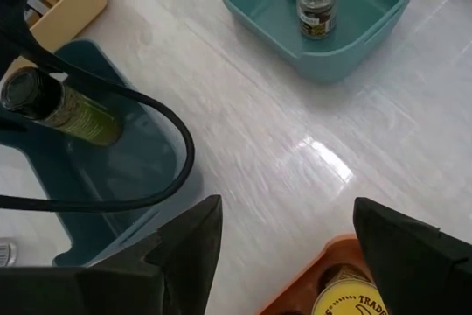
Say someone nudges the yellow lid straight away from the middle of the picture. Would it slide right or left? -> right
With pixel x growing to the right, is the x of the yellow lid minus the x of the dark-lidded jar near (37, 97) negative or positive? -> positive
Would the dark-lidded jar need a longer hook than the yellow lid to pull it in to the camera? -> yes
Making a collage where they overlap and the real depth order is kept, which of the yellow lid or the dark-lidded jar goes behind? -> the dark-lidded jar
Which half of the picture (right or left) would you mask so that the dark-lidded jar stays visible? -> right
